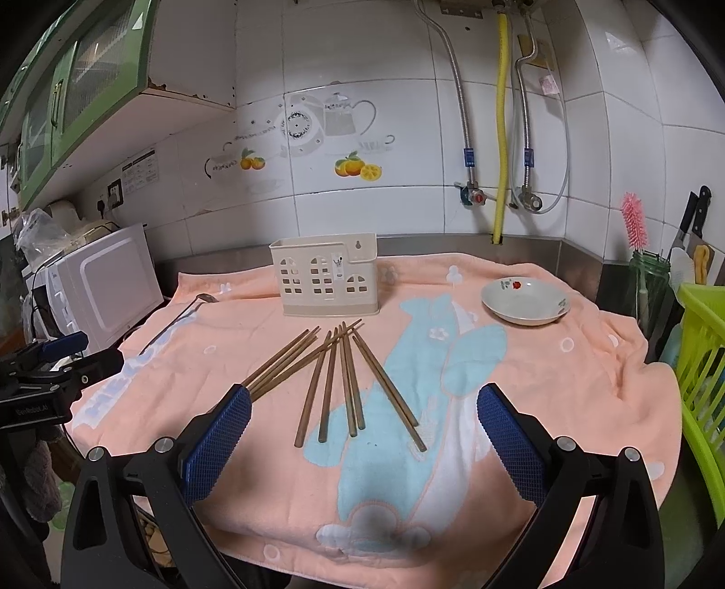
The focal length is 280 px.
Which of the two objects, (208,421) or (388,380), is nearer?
(208,421)

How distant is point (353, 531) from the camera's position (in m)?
0.186

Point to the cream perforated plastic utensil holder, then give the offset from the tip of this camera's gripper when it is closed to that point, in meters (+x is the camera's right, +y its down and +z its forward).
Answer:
(326, 281), offset (-0.064, -0.085, 0.373)

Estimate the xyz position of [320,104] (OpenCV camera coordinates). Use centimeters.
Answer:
(-8.9, -43.9, 48.2)

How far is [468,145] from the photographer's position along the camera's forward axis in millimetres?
467

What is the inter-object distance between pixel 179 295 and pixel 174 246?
0.479ft

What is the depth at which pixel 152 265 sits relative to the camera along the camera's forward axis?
611 millimetres

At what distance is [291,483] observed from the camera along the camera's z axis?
23.2 cm

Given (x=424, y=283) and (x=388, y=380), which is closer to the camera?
(x=388, y=380)

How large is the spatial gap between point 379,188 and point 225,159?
38.2cm

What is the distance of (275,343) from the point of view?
1.517ft

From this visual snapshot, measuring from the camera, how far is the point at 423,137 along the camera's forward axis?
1.641 feet

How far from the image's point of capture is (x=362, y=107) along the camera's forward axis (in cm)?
48.0

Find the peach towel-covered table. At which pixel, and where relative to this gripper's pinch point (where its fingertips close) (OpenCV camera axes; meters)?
(567, 390), offset (0.267, 0.071, 0.152)

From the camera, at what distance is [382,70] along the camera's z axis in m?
0.433

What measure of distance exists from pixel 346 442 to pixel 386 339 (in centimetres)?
20.7

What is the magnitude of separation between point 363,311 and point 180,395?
356 millimetres

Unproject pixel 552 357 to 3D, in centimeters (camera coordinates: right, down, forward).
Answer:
(28.7, 7.5, 34.6)

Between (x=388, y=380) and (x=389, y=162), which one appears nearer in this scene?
(x=388, y=380)
